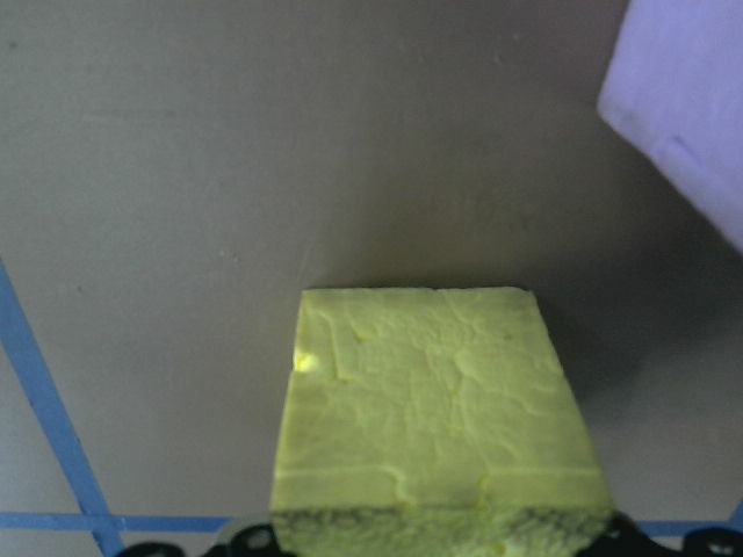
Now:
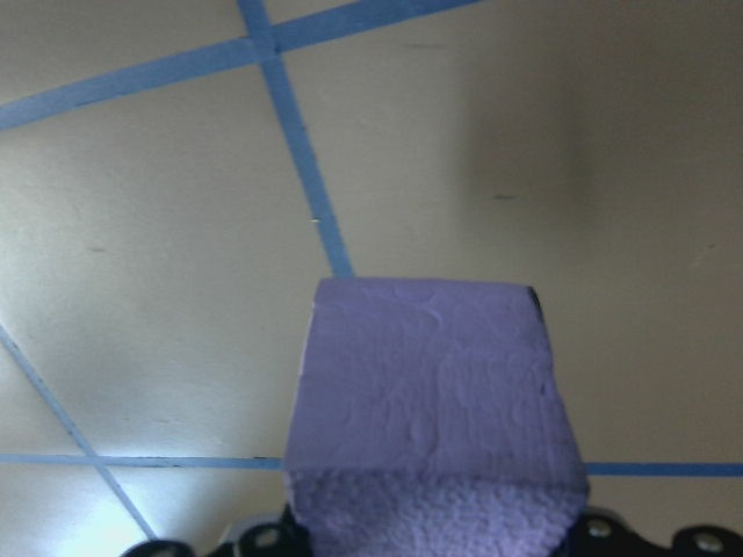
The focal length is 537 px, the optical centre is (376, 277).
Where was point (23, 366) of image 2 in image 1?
out of view
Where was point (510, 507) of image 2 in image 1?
moved
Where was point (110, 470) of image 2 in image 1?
out of view
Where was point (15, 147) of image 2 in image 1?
out of view
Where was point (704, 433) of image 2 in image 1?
out of view
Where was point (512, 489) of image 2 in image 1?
moved
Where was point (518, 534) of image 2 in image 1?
moved
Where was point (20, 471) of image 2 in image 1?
out of view
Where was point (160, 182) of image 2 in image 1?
out of view
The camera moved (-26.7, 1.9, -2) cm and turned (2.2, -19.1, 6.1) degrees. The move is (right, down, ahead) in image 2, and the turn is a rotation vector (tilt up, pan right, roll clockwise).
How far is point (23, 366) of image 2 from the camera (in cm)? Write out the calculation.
In image 1: out of view, so can't triangulate
Depth ≈ 34.6 cm
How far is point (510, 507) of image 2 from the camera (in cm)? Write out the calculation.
In image 1: it moved, so can't triangulate
Depth ≈ 10.0 cm
